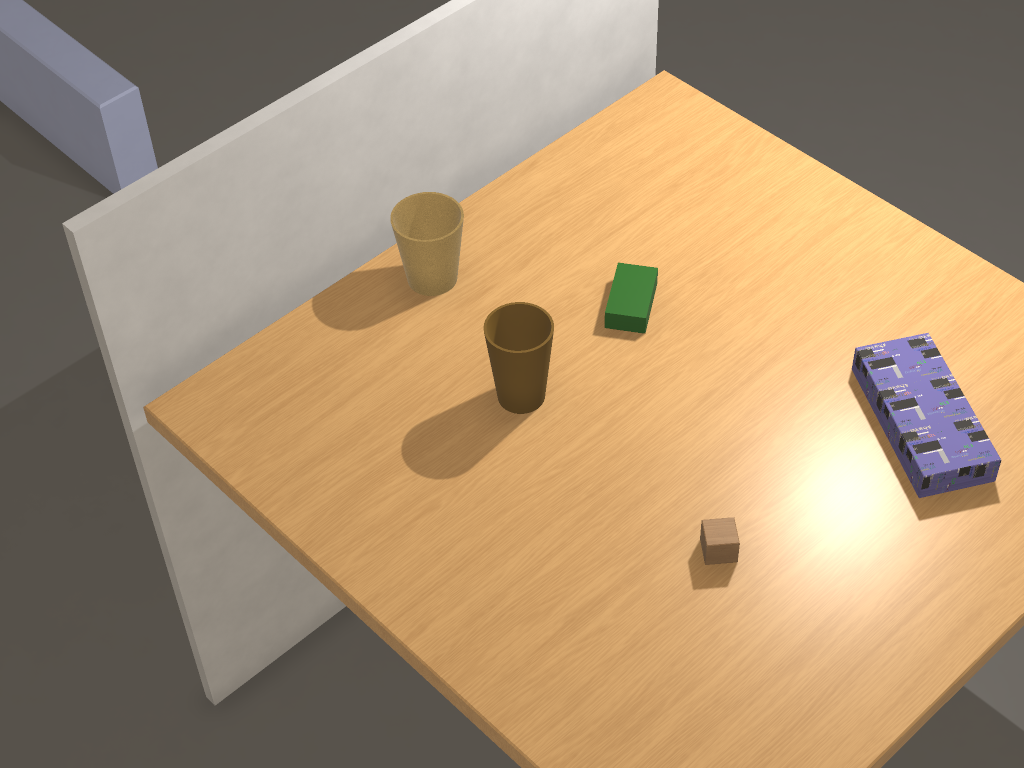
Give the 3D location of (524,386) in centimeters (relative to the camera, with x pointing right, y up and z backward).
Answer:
(1.3, -0.3, -183.7)

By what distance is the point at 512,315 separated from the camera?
1846 millimetres

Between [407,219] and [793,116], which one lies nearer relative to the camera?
[407,219]

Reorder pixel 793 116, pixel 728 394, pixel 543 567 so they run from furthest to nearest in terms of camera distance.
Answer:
pixel 793 116 > pixel 728 394 > pixel 543 567

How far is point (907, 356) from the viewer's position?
73.57 inches

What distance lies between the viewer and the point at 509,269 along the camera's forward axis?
2.03 m

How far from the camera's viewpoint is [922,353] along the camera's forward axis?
1.87m

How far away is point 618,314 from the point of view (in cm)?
194.0

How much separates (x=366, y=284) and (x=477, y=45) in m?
0.31

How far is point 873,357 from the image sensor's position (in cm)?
186.9

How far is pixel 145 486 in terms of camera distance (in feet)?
6.69

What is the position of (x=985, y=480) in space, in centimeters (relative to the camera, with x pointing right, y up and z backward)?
(49.7, -10.1, -178.9)

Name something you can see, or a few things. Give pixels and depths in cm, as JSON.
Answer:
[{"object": "cube", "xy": [719, 541], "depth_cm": 171.2}]

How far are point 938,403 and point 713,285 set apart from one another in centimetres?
31.6

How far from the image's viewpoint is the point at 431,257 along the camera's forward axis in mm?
1947

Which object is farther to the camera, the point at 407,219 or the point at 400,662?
the point at 400,662

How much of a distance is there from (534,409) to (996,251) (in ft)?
4.52

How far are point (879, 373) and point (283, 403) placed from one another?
0.66m
